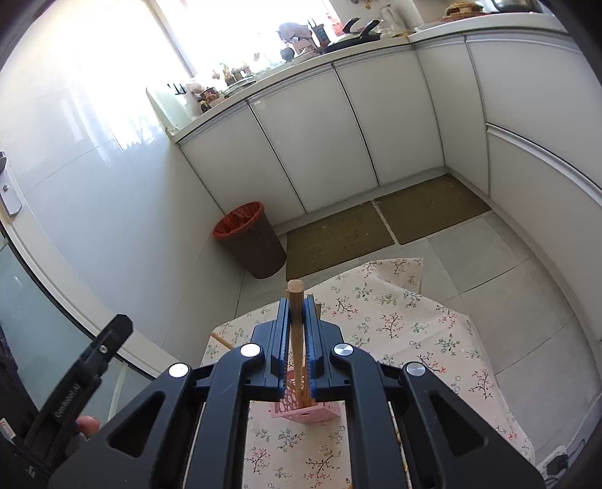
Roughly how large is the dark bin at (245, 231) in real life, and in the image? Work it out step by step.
Physical size: about 36.7 cm
Edge pixels: (233, 210), (264, 277)
Size in the image = sqrt((264 - 233)^2 + (277 - 210)^2) = 74 px
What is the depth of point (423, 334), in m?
0.351
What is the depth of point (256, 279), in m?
1.132
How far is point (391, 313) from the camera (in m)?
0.415
